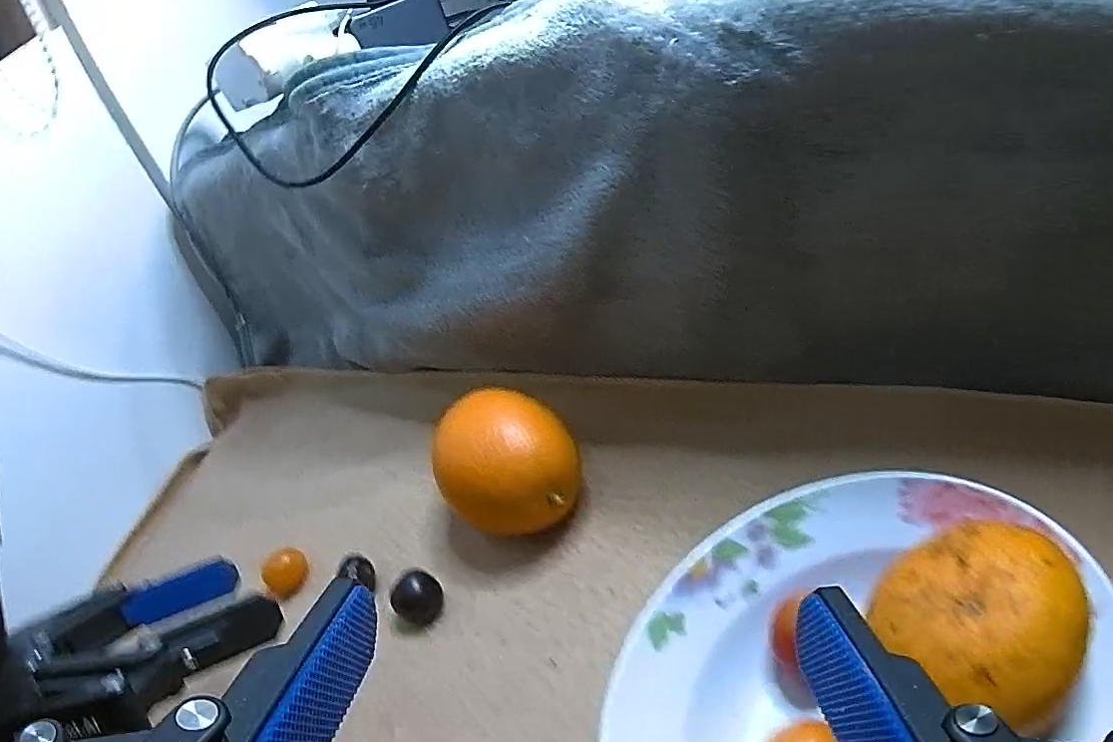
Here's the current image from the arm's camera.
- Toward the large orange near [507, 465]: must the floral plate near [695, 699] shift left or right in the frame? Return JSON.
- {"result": "left"}
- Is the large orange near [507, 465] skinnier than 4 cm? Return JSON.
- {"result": false}
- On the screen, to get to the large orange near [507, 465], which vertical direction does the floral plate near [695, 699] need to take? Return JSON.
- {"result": "up"}
